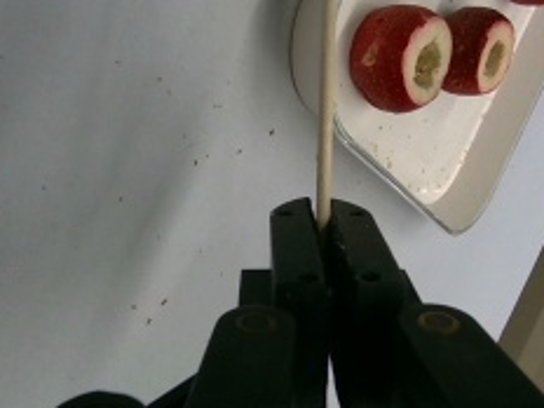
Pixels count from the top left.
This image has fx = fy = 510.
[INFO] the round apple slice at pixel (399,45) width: 3.1 centimetres
